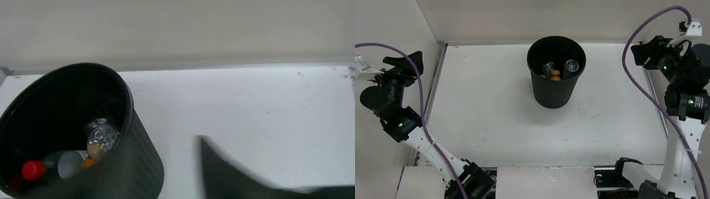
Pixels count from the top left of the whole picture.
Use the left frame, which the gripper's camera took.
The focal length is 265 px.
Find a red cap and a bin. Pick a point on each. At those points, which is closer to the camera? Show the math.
Red cap: pixel (33, 170), depth ≈ 42.1 cm
Bin: pixel (149, 173), depth ≈ 49.1 cm
Comparison: 42.1 < 49.1
Closer to the camera: red cap
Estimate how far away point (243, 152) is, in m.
0.579
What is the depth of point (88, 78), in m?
0.461
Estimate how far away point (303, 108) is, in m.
0.602
